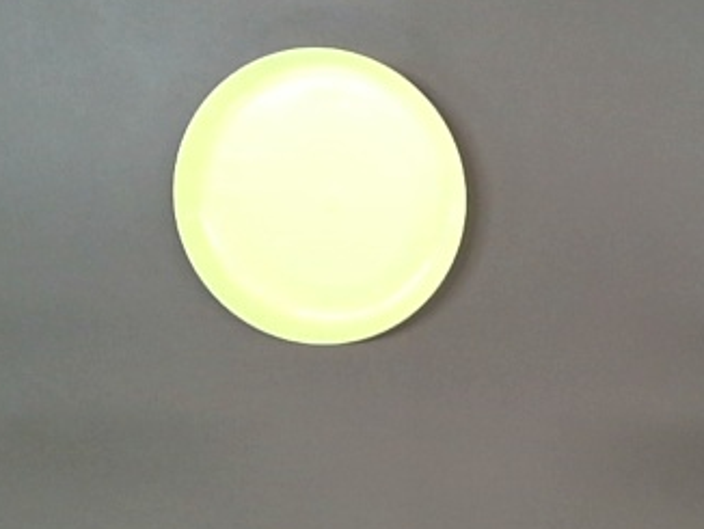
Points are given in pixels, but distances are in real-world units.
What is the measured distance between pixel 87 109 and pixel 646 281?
0.379m

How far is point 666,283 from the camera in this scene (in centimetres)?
50.8

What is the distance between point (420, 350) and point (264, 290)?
0.356 ft

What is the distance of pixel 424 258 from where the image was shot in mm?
531

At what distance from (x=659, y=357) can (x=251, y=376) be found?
27.0 cm

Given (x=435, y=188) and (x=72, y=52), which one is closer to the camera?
(x=435, y=188)

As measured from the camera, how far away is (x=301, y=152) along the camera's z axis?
544 mm

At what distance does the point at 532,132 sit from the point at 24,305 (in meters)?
0.360

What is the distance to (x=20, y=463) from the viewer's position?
61.6 cm

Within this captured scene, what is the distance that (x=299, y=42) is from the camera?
54.2 cm

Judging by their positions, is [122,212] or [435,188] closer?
[435,188]

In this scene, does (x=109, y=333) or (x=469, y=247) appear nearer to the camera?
(x=469, y=247)

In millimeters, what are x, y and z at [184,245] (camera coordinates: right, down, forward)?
(-104, -12, 553)

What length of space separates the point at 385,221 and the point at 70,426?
0.264 meters

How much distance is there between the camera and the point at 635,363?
0.517 meters

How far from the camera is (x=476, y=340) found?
21.21 inches

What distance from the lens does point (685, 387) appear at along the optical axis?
51.2 cm

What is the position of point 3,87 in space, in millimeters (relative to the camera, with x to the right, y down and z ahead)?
(-225, -115, 586)

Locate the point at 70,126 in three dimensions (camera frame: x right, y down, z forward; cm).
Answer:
(-18.2, -9.0, 58.0)

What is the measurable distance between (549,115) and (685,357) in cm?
17.7

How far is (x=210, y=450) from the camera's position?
1.921ft
